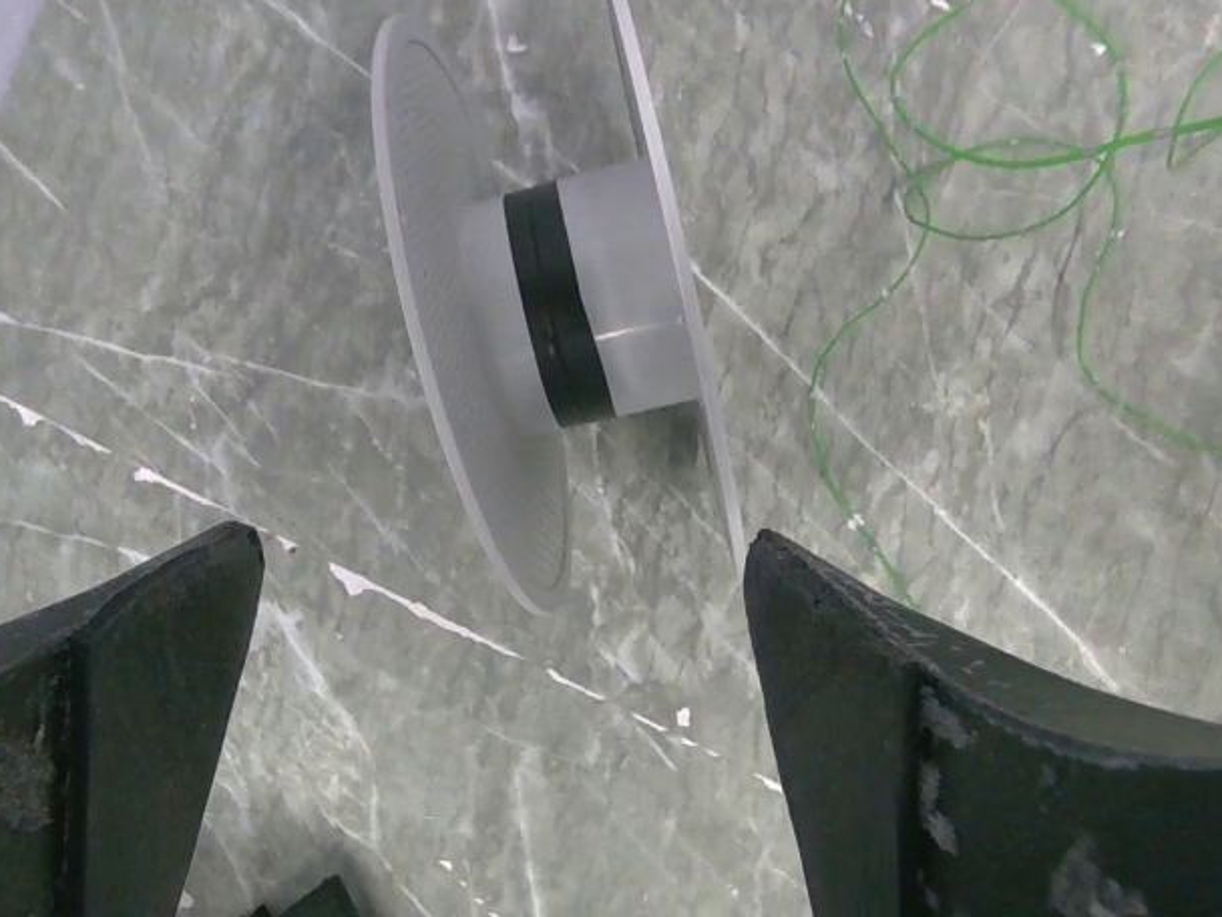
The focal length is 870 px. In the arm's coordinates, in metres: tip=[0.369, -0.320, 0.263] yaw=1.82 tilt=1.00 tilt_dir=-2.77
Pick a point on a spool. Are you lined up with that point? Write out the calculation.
Spool: at (551, 312)
Where the gripper would land if lowered straight down: (625, 537)
Error right in the image: about -0.010 m
Error up in the image: about 0.066 m
Image right, in the arm's axes = (cos(yaw), sin(yaw)) = (cos(1.82), sin(1.82)) = (-0.247, 0.969)
Image up, in the arm's axes = (-sin(yaw), cos(yaw)) = (-0.969, -0.247)
Move = error right * image right + error up * image up = -0.010 * (-0.247, 0.969) + 0.066 * (-0.969, -0.247) = (-0.061, -0.026) m
New position = tip + move = (0.369, -0.320) + (-0.061, -0.026) = (0.308, -0.346) m
Distance to move = sqrt((-0.061)^2 + (-0.026)^2) = 0.066 m
Lined up (within 0.02 m)? 0.066 >= 0.02, so no
